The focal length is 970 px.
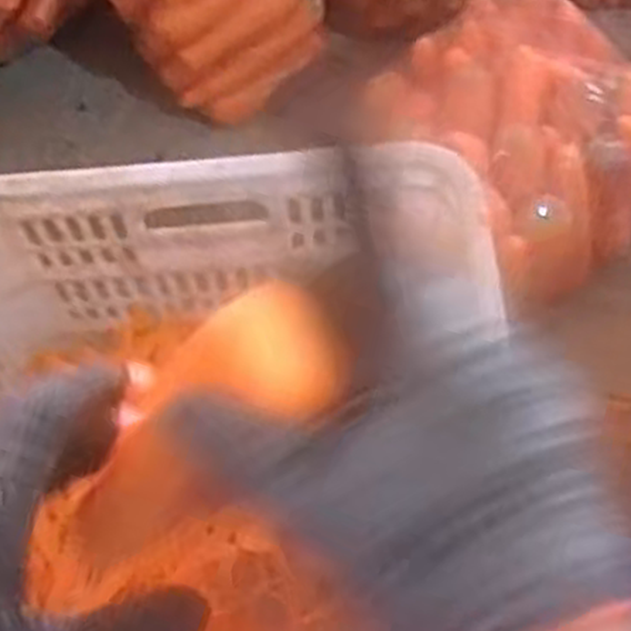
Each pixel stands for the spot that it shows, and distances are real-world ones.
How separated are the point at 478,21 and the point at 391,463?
80.2 cm

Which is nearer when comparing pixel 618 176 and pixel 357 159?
pixel 357 159

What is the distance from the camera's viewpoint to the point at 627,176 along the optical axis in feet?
2.96

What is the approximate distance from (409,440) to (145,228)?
56.9 cm

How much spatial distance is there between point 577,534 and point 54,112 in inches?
43.85

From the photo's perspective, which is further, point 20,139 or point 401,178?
point 20,139

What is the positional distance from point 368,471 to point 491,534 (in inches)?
1.43

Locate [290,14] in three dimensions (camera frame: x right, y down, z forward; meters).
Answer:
(-0.026, -0.324, 1.060)

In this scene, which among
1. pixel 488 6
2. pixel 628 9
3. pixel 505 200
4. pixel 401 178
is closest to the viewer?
pixel 401 178

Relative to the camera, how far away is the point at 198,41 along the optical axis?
1058 mm

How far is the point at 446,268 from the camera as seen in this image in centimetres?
76.3

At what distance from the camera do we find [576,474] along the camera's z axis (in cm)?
26.3

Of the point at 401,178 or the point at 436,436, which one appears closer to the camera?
the point at 436,436

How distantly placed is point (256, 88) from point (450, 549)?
0.98 metres

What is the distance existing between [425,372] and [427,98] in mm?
721

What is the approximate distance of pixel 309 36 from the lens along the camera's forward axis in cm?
110.3

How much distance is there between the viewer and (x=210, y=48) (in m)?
1.07

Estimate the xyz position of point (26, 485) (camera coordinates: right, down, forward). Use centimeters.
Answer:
(-8.9, 5.3, 30.0)

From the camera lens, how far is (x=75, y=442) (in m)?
0.33

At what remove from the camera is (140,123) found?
49.75 inches

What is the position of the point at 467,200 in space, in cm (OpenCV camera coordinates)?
(11.2, -8.4, 71.4)

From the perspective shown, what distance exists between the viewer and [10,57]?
1260mm

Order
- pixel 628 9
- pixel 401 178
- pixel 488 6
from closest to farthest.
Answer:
pixel 401 178, pixel 488 6, pixel 628 9
